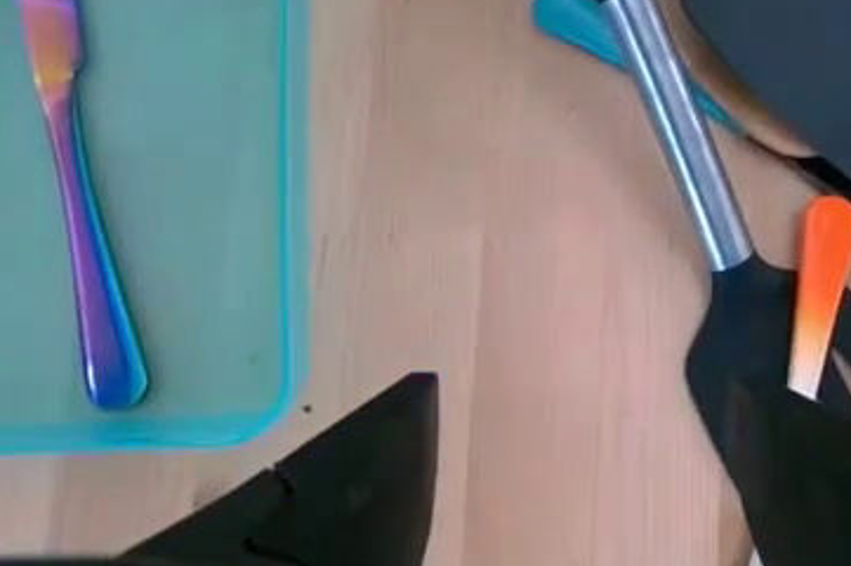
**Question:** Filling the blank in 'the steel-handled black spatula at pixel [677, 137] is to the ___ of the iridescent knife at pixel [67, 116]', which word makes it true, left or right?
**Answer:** right

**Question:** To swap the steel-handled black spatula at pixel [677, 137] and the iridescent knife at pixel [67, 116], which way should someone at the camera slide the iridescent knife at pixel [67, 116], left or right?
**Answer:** right

